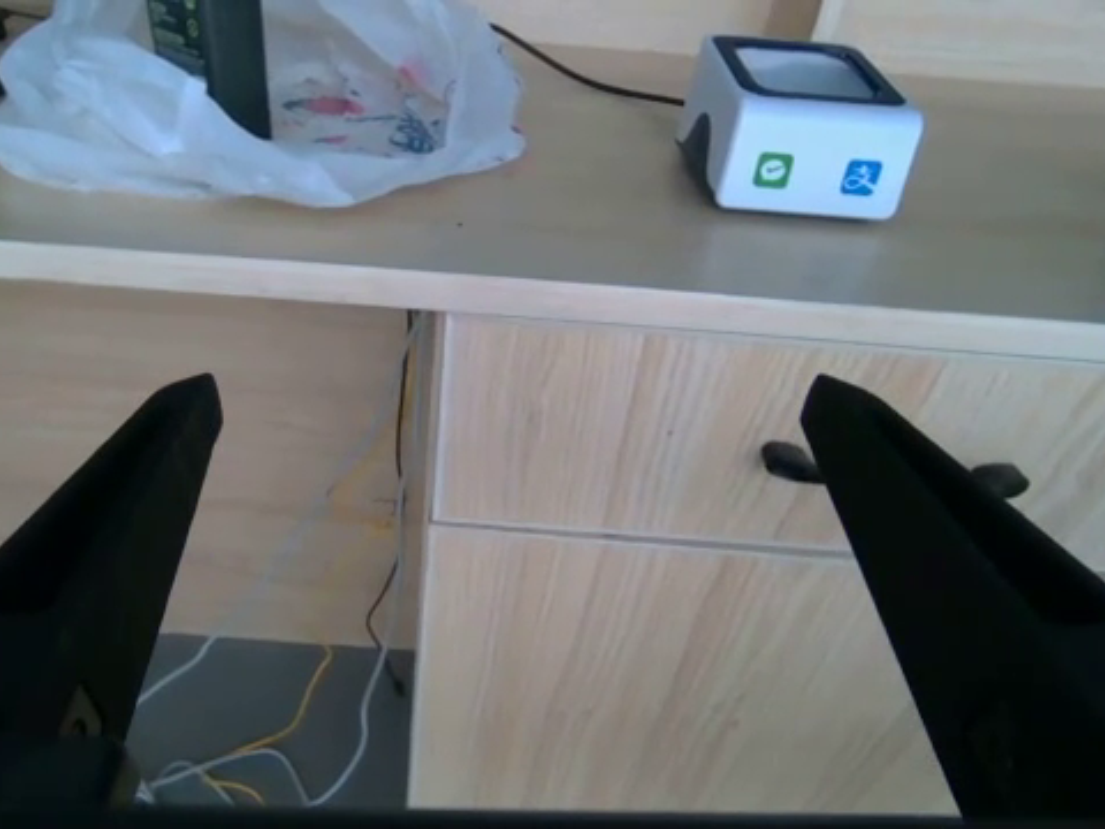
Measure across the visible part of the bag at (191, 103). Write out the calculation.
Real size: about 27.9 cm
Edge pixels: (1, 103), (516, 103)
Size in the image = 516 - 1 = 515 px
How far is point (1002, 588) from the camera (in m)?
0.082
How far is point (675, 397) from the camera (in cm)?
36.4
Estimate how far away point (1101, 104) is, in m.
0.624
